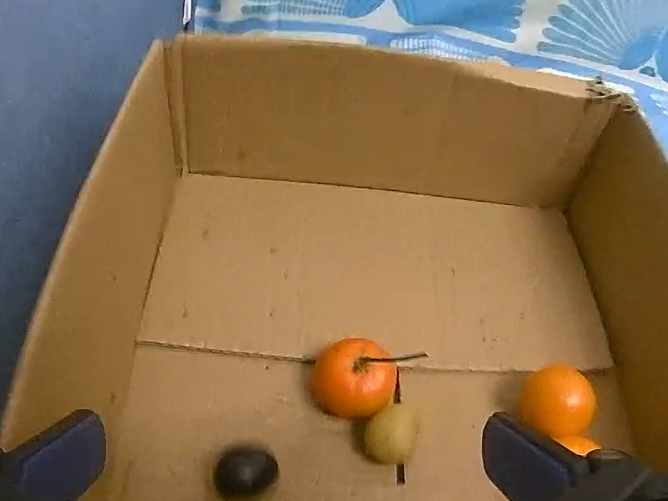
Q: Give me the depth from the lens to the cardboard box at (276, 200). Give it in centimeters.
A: 36.4 centimeters.
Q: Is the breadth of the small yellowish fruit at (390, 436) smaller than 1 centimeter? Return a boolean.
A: False
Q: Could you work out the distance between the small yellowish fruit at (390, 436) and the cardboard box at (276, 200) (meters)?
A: 0.171 meters.
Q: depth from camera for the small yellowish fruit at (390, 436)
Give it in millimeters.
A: 257 millimeters.
